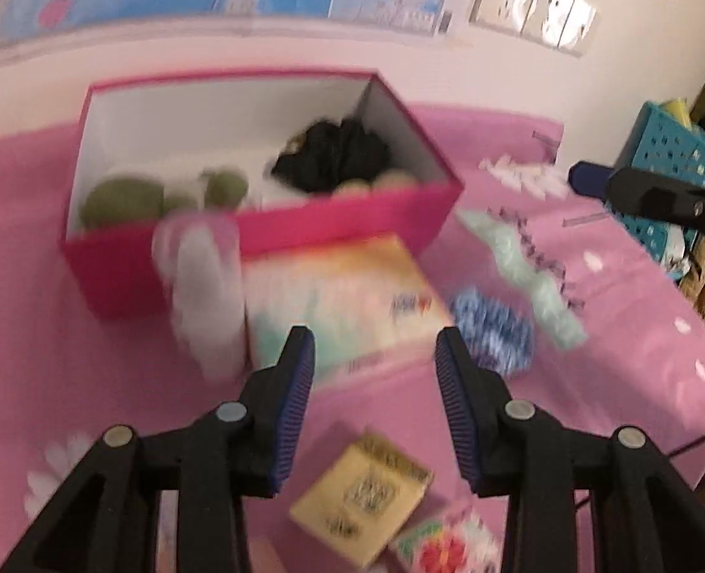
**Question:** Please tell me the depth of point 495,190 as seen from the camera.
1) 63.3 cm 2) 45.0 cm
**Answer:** 2

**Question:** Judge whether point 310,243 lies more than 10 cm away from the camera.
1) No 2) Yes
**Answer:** 2

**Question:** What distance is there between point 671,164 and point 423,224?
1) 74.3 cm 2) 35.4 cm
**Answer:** 1

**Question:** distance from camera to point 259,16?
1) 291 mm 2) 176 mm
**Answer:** 1

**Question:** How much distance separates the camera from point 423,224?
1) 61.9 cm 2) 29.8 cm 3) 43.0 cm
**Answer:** 2

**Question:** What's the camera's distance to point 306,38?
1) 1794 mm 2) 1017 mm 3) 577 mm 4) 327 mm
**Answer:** 4

